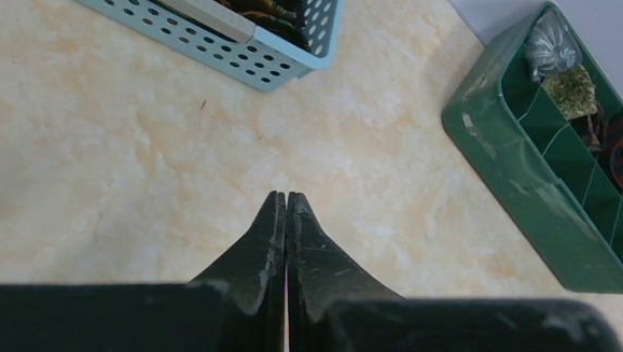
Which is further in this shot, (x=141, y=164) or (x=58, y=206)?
(x=141, y=164)

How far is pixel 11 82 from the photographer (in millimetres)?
289

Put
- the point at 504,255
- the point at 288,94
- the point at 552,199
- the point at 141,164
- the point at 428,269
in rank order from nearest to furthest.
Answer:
the point at 141,164
the point at 288,94
the point at 428,269
the point at 552,199
the point at 504,255

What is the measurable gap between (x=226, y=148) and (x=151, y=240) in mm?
94

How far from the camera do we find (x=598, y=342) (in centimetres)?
3.3

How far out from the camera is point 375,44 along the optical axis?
0.51m

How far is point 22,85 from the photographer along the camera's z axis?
0.959ft

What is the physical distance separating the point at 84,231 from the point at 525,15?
1.917 ft

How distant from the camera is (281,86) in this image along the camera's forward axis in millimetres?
418

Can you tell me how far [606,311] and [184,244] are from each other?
22.49 inches

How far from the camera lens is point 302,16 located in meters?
0.39

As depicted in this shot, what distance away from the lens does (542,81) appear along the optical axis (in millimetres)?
558

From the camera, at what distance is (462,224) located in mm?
512

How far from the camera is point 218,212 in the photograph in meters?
0.35

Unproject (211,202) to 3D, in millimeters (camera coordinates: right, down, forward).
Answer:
(-76, 20, 352)

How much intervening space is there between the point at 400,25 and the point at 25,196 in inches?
16.74

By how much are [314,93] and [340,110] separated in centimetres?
3.2

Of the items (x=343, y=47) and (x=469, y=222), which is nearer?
(x=343, y=47)

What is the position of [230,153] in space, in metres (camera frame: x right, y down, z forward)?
(-0.066, -0.018, 0.371)

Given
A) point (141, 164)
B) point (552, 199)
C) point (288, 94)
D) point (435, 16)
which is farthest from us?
point (435, 16)

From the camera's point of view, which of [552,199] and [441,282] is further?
[552,199]

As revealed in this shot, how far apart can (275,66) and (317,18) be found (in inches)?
2.37

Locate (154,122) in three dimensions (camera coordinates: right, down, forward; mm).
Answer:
(-118, -40, 340)
